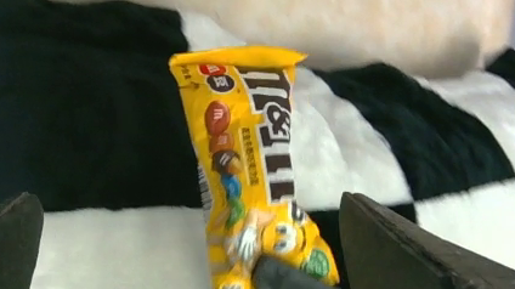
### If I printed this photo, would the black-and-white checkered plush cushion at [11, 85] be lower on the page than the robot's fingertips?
no

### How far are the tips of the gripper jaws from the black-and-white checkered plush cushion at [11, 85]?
16.8 cm

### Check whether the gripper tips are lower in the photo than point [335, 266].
no

